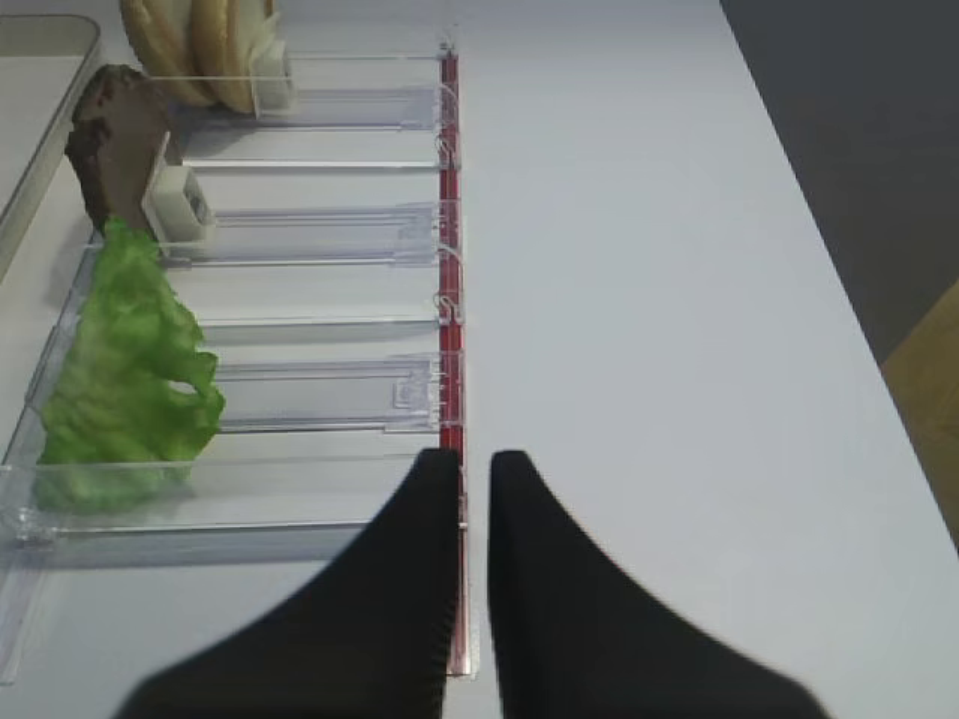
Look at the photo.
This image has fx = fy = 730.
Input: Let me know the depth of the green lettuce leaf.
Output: That's 0.271m.
